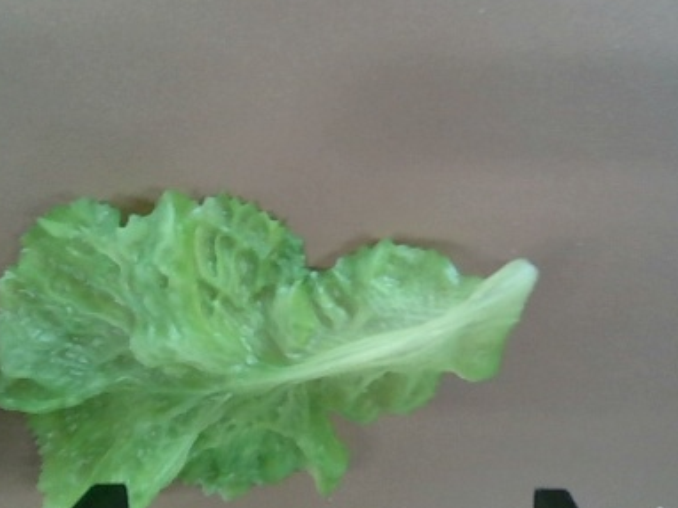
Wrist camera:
Measured from the camera, the farther of the surface at (84, 214) and the surface at (513, 436) is the surface at (513, 436).
Along the depth axis, the surface at (462, 267) lies beyond the surface at (68, 15) by 3.0 cm.
The surface at (36, 151) appears at a camera distance of 20.8 cm.
